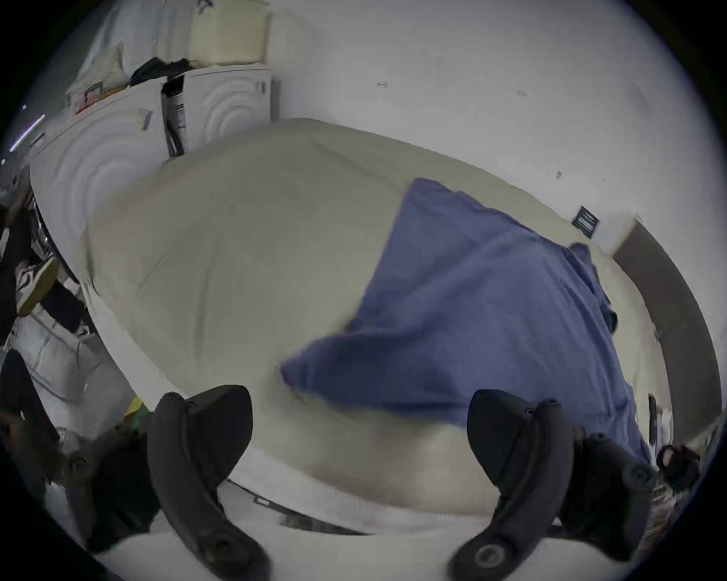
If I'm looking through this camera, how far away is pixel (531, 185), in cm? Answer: About 80.6 centimeters from the camera.
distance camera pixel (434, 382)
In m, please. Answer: That's 0.178 meters.
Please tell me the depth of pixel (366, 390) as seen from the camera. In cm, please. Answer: 16.6 centimeters.
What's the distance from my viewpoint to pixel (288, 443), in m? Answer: Estimated at 0.131 meters.
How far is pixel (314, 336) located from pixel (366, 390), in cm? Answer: About 6.6 centimeters.
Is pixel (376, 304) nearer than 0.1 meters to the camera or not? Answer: no
